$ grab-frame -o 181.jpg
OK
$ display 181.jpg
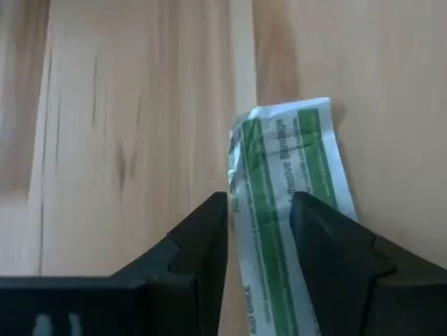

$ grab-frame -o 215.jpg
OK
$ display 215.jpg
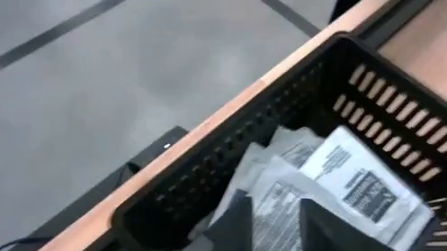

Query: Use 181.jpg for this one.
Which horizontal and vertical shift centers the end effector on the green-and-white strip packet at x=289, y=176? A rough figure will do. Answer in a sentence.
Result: The horizontal and vertical correction to target the green-and-white strip packet at x=289, y=176 is 1 cm to the right and 2 cm up.
